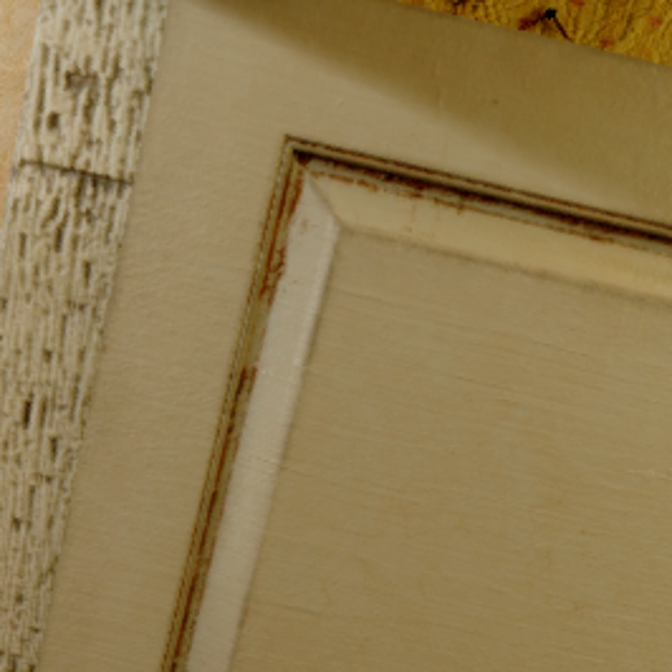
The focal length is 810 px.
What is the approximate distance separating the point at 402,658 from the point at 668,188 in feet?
1.85

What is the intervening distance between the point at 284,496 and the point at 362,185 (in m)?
0.34

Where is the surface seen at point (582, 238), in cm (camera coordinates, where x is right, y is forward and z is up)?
(25, 90, 9)

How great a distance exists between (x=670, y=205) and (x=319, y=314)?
1.20ft

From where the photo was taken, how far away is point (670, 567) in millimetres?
925

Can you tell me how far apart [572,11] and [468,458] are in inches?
46.0

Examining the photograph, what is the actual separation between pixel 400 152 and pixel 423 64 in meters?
0.08

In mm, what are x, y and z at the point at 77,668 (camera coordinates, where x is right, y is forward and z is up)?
(-298, 858, -383)

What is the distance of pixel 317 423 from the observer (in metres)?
0.87

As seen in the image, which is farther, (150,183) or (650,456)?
(650,456)

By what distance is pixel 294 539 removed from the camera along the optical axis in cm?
87

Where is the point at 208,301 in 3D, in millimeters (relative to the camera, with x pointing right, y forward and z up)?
(-138, 843, 32)

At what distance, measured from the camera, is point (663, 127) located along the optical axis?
0.88 meters

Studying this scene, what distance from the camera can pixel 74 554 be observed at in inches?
33.4

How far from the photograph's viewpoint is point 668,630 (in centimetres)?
93

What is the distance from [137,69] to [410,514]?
1.80 feet

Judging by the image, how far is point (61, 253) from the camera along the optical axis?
85 centimetres

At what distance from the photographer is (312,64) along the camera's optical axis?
838mm

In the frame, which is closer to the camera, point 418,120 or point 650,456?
point 418,120

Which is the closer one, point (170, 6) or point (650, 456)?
point (170, 6)

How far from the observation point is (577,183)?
88 cm
